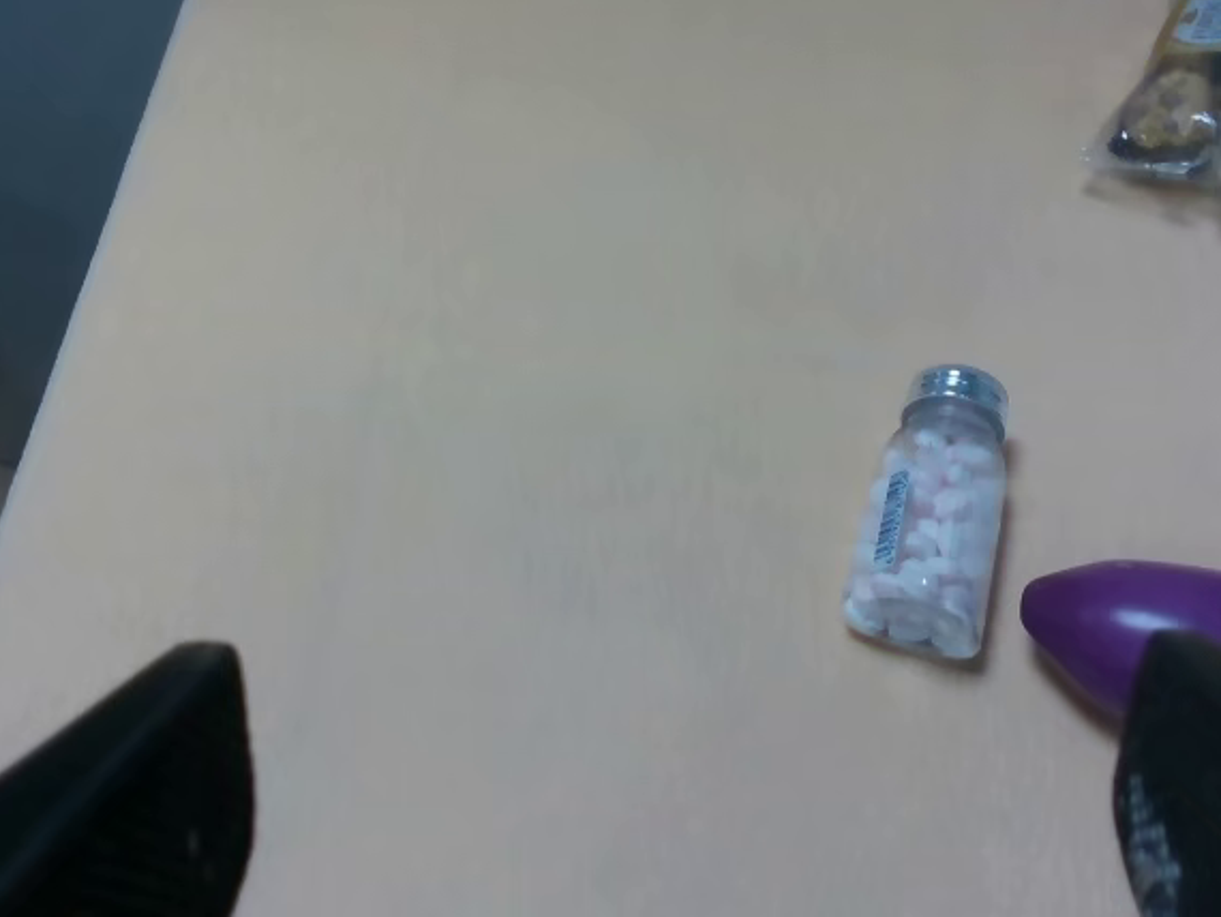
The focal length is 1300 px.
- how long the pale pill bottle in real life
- I make the pale pill bottle about 9 cm.
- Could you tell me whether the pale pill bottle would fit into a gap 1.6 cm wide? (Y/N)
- N
